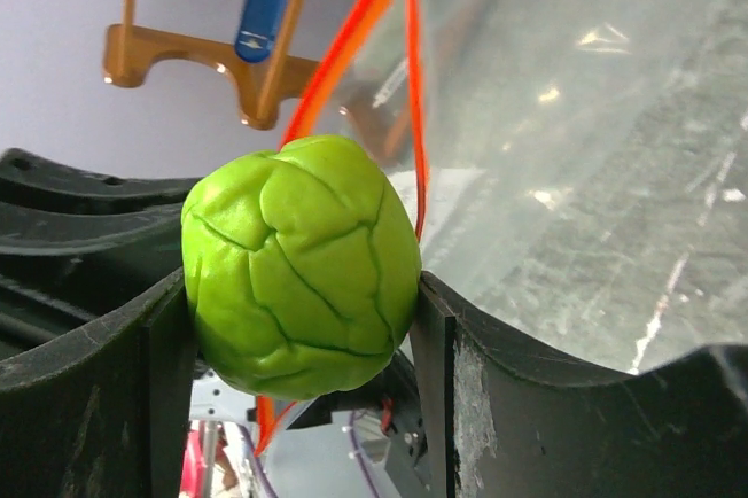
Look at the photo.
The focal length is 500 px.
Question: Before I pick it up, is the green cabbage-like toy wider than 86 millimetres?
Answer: no

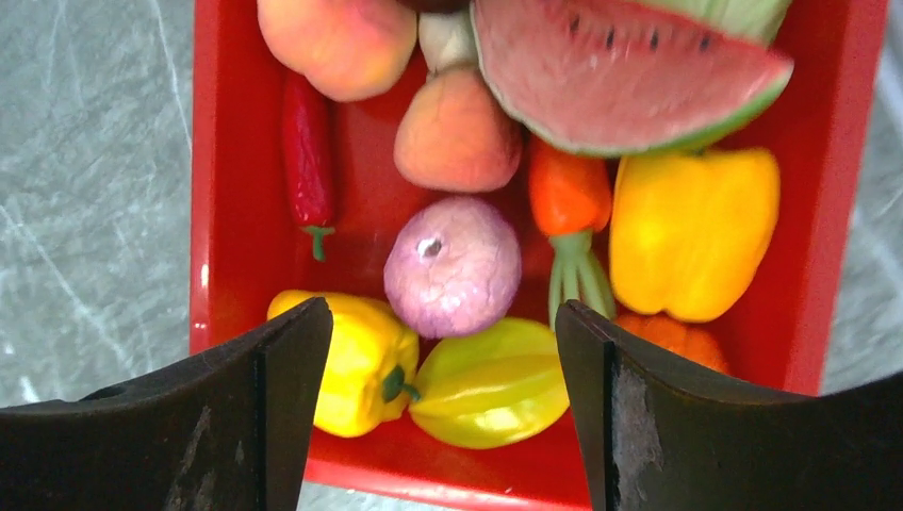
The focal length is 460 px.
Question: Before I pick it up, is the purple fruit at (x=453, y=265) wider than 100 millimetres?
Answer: no

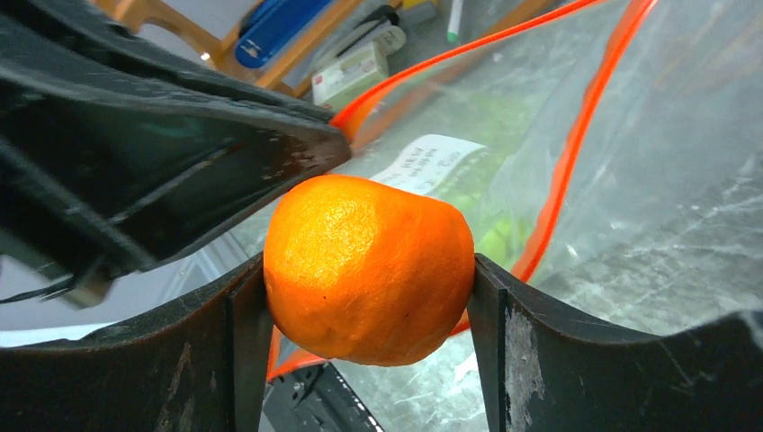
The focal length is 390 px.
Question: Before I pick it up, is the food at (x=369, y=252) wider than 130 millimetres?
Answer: no

